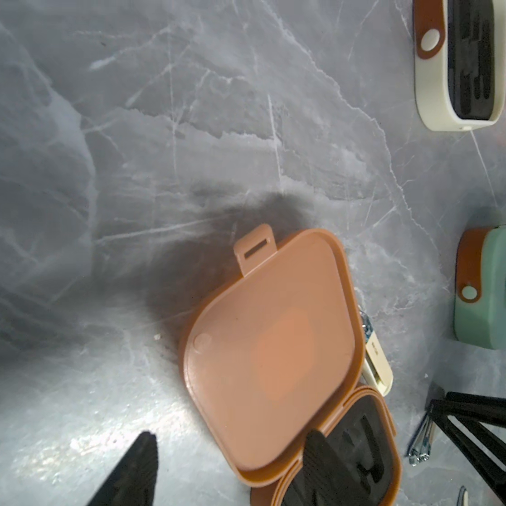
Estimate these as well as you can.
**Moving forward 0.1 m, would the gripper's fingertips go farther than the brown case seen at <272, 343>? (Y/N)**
Y

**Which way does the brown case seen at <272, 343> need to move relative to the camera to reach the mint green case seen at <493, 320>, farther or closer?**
farther

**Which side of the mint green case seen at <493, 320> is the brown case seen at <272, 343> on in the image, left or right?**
left

